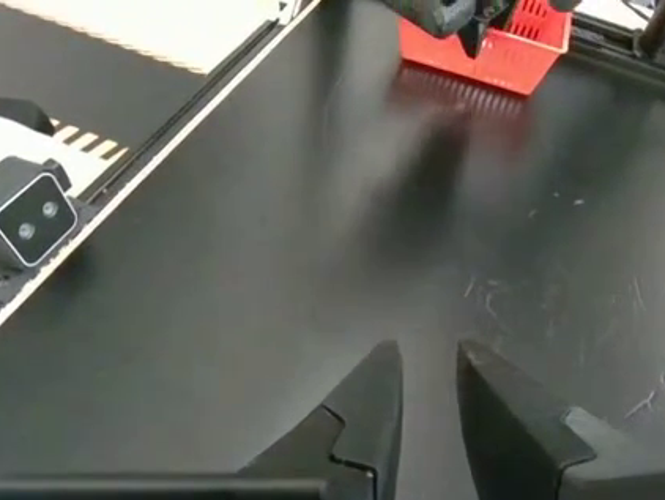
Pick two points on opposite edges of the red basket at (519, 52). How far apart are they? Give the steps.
Real span ≈ 14.5 cm
Edge pixels: (401, 47), (566, 47)
Span in pixels = 566 − 401 = 165 px
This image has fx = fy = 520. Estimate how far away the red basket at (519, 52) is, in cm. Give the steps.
Depth = focal length × real span / span in pixels = 520 × 14.5 / 165 = 45.7 cm
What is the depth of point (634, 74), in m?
0.53
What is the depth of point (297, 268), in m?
0.33
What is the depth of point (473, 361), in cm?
9.4
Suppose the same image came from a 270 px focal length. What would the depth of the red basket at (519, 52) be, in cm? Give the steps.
Depth = focal length × real span / span in pixels = 270 × 14.5 / 165 = 23.7 cm
